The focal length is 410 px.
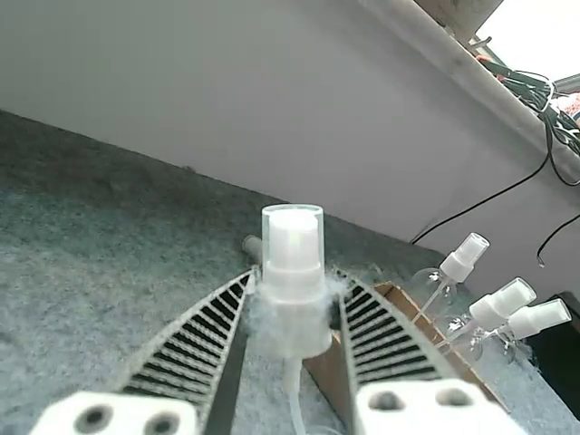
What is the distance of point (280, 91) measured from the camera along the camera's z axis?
0.436 m

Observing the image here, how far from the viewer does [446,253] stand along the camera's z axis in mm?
777

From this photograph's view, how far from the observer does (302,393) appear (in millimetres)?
301

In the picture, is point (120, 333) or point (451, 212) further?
point (451, 212)

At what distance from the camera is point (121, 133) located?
40.1 cm

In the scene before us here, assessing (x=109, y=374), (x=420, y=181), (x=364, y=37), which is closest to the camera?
(x=109, y=374)

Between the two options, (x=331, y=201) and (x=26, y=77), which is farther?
(x=331, y=201)

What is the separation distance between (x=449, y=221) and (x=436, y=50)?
0.329 m

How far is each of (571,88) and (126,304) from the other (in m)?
1.990

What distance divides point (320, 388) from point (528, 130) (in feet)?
1.796

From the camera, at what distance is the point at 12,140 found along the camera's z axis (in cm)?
33.2

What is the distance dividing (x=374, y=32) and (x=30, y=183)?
0.356 meters

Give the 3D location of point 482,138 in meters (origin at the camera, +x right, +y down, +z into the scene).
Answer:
(0.286, -0.119, 0.610)

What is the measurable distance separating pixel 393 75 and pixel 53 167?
1.209ft

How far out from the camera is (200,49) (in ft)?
1.238

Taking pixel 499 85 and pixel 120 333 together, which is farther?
pixel 499 85

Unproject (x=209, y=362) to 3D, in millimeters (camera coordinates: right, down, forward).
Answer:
(-17, 31, 88)

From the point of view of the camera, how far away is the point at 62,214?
11.92 inches

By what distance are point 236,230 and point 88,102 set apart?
0.180m

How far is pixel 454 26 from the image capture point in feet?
1.716

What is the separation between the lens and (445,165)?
2.028 feet

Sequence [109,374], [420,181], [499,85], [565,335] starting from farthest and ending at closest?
[565,335]
[420,181]
[499,85]
[109,374]

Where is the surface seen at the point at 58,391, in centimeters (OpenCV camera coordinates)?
(-11.7, 8.7, 20.7)
